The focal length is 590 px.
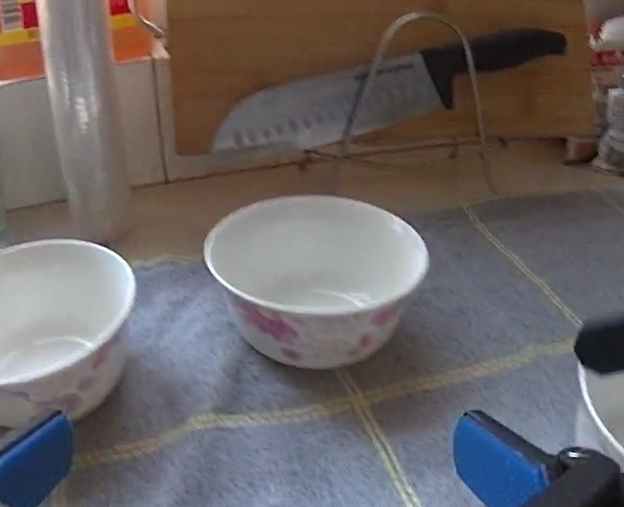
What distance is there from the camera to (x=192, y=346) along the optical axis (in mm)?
308

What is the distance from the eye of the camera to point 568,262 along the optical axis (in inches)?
15.60

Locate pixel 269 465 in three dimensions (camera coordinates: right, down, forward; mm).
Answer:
(-18, 92, 247)

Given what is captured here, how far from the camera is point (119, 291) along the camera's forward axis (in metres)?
0.283

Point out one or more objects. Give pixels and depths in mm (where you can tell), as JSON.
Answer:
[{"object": "film roll", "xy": [76, 21]}, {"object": "grey cloth", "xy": [271, 418], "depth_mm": 272}]

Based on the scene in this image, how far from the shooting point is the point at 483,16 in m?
0.438

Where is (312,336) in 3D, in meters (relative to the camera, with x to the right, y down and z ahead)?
(0.000, 0.038, 0.269)

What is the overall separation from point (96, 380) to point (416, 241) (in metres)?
0.175

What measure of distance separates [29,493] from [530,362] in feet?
0.884

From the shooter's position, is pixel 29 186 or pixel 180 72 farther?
pixel 29 186

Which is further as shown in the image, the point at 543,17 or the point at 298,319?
the point at 543,17

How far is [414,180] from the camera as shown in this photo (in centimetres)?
49.8

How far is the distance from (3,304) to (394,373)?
0.695ft

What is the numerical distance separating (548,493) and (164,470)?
19.6cm

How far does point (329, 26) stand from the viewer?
41.0cm

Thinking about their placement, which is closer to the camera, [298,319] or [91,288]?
[298,319]

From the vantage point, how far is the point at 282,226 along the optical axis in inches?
13.52

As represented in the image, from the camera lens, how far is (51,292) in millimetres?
301
